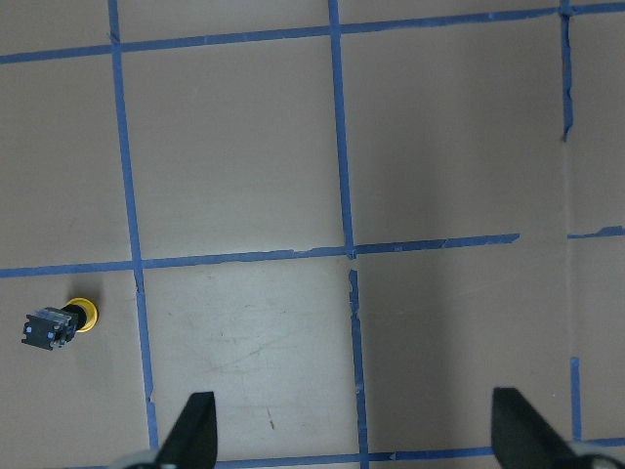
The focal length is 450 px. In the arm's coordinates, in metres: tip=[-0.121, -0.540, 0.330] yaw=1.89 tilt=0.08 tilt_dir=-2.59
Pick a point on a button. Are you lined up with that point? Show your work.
Button: at (92, 313)
Going straight down, the gripper lands at: (334, 275)
Gap right in the image ≈ -0.274 m
Gap up in the image ≈ -0.037 m
Image right, in the arm's axes = (cos(yaw), sin(yaw)) = (cos(1.89), sin(1.89)) = (-0.314, 0.949)
Image up, in the arm's axes = (-sin(yaw), cos(yaw)) = (-0.949, -0.314)
Move = gap right × image right + gap up × image up = -0.274 × (-0.314, 0.949) + (-0.037) × (-0.949, -0.314) = (0.121, -0.248) m
New position = tip + move = (-0.121, -0.540) + (0.121, -0.248) = (0.000, -0.788) m
Distance to move = √(0.121² + (-0.248)²) = 0.276 m
Lined up (within 0.02 m)? 0.276 ≥ 0.02, so no
